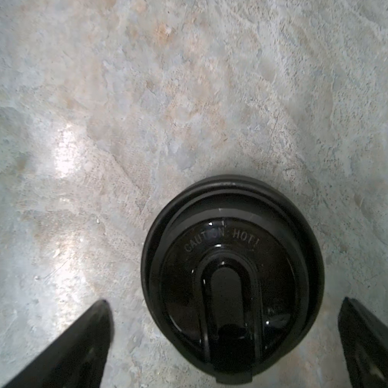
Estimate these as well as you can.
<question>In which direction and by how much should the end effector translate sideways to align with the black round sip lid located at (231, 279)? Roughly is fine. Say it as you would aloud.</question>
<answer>Right: five millimetres</answer>
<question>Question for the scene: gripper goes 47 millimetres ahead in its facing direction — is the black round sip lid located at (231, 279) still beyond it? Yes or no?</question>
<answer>No</answer>
